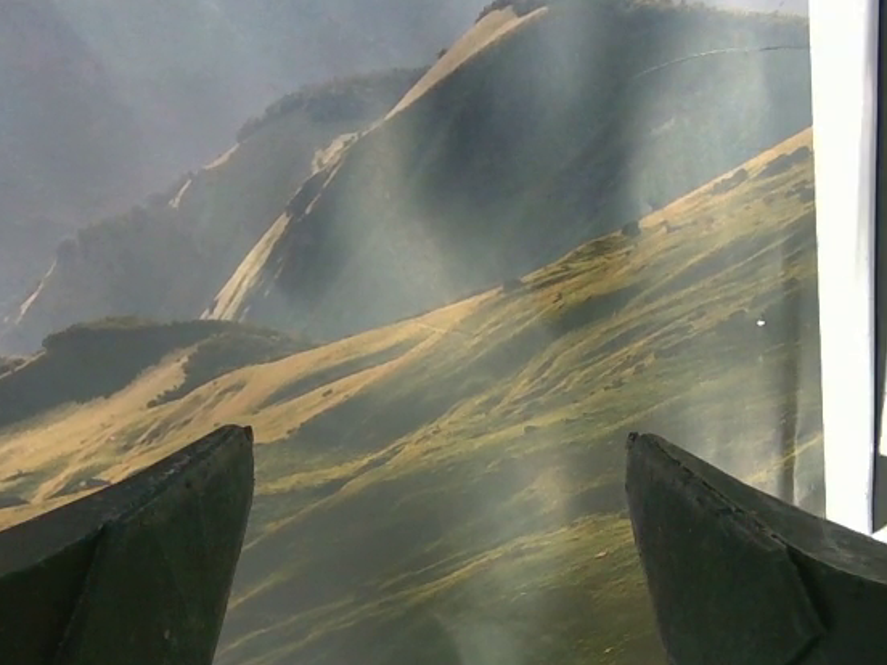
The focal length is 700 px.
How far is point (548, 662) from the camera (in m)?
0.26
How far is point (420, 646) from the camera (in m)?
0.26
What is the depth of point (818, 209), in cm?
15.4
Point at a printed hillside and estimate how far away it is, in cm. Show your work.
Location: (608, 92)
Edge pixels: (231, 276), (756, 14)
Apparent size = √((756 − 231)² + (276 − 14)²) = 587 px
Physical size ≈ 12.8 cm
Depth = focal length × physical size / apparent size = 700 × 12.8 / 587 = 15.3 cm
